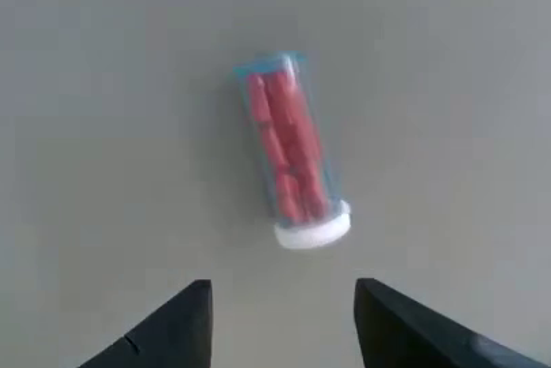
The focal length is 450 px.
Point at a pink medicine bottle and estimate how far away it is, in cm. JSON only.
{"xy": [287, 146], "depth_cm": 14.8}
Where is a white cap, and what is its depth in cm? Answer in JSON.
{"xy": [312, 231], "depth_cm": 15.1}
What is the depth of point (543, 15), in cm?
16.2
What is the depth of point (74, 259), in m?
0.163
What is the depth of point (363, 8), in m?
0.150
